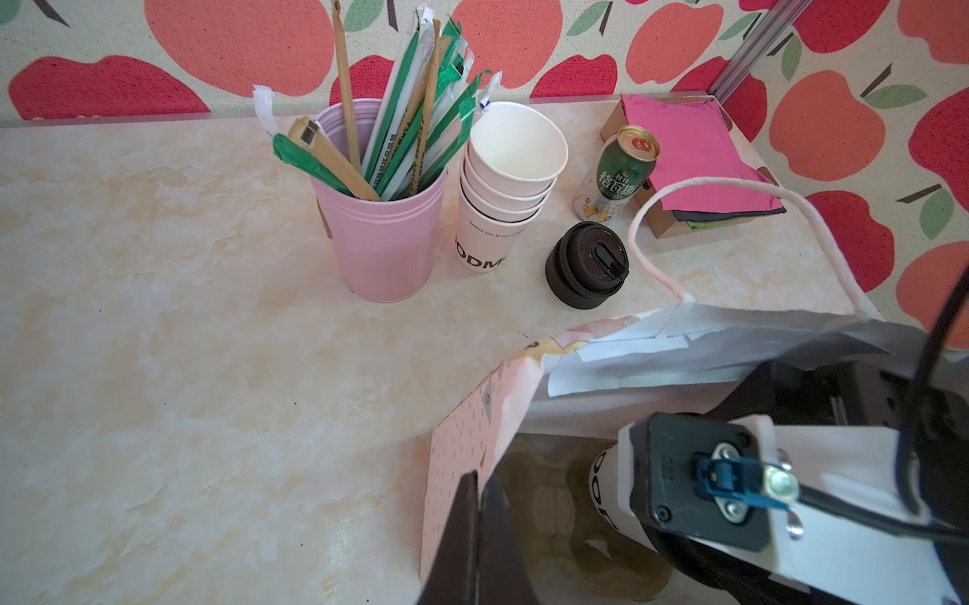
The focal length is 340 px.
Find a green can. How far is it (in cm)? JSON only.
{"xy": [624, 167], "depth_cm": 39.6}
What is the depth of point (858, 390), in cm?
12.8
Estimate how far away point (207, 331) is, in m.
0.328
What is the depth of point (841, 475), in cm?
10.2
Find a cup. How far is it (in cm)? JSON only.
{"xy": [516, 145], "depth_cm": 32.3}
